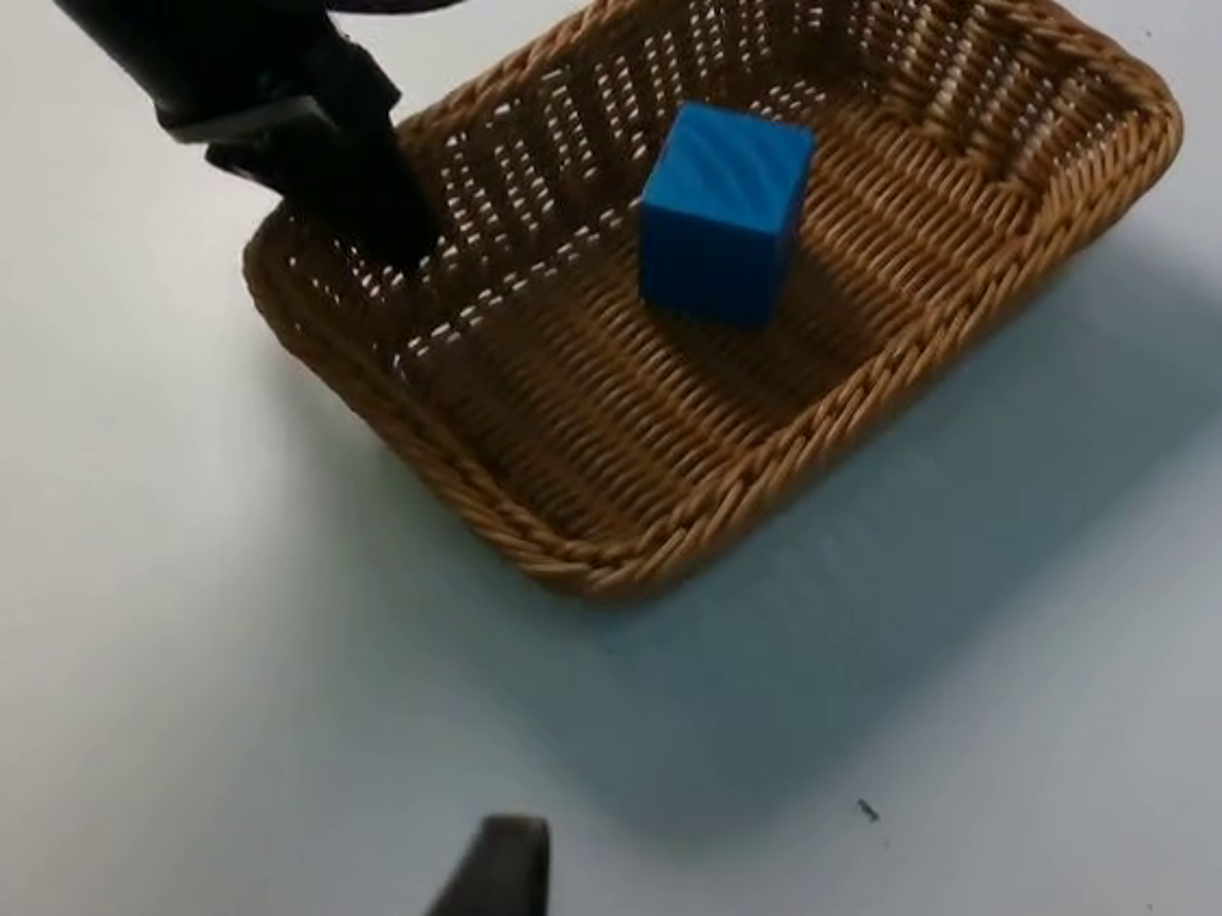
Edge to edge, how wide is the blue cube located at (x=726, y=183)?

54 mm

